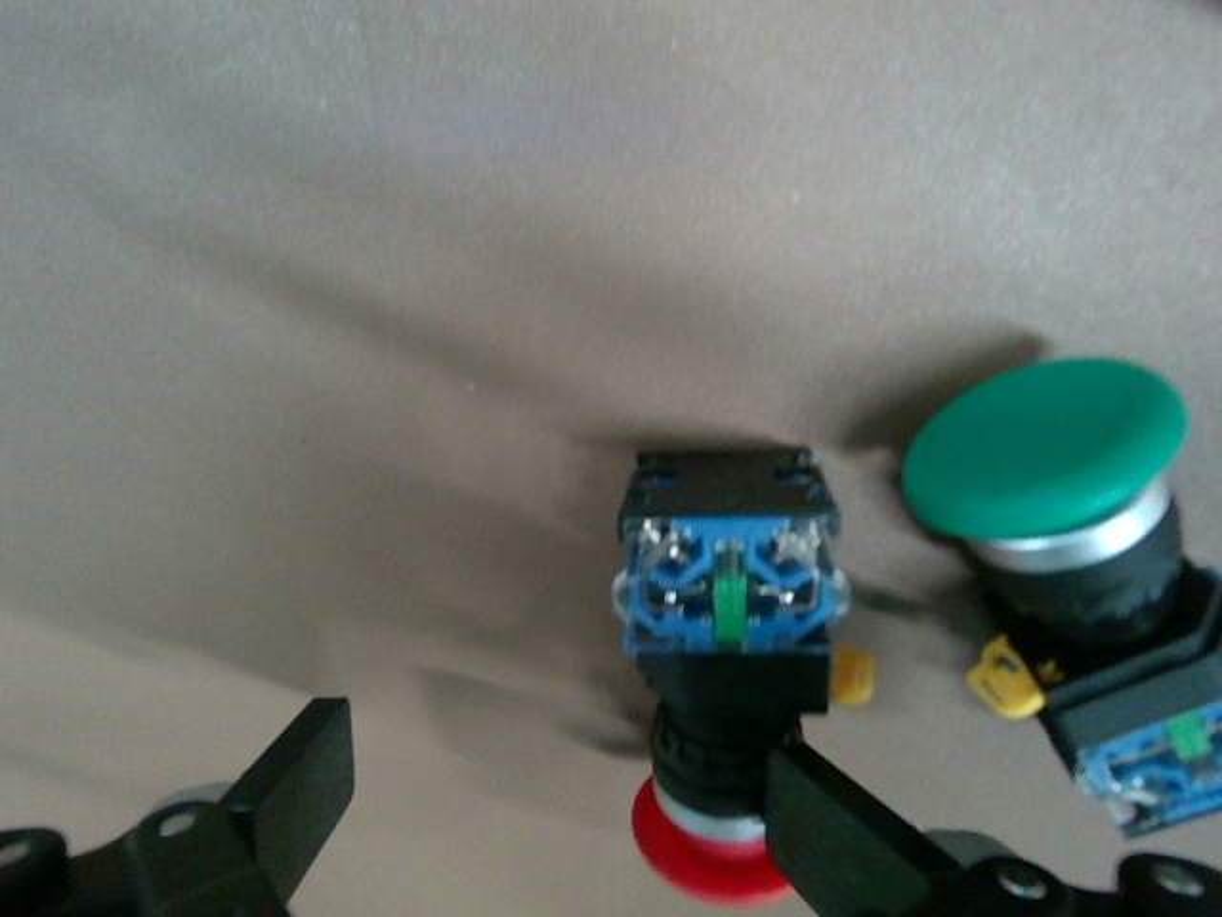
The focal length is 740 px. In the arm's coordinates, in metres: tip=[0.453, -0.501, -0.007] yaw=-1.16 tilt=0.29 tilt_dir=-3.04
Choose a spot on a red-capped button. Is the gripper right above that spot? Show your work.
Red-capped button: at (726, 591)
Where the gripper would land: (570, 746)
Offset right in the image ≈ 0.030 m
Offset up in the image ≈ 0.060 m
Image right, in the arm's axes = (cos(yaw), sin(yaw)) = (cos(-1.16), sin(-1.16)) = (0.399, -0.917)
Image up, in the arm's axes = (-sin(yaw), cos(yaw)) = (0.917, 0.399)
Move = offset right × image right + offset up × image up = 0.030 × (0.399, -0.917) + 0.060 × (0.917, 0.399) = (0.067, -0.004) m
Target = tip + move = (0.453, -0.501) + (0.067, -0.004) = (0.520, -0.505) m
Length of the move = √(0.067² + (-0.004)²) = 0.067 m
Lined up (within 0.02 m)? 0.067 ≥ 0.02, so no
